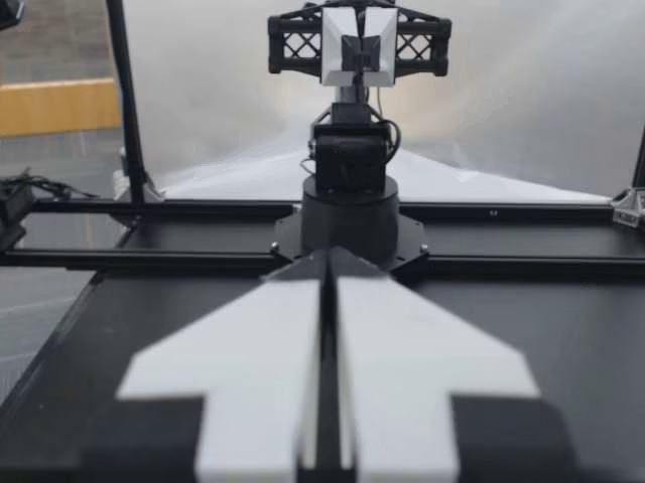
- Estimate the distance between the camera and point (55, 258). Report lengths in centimetres.
- roughly 70.7 centimetres
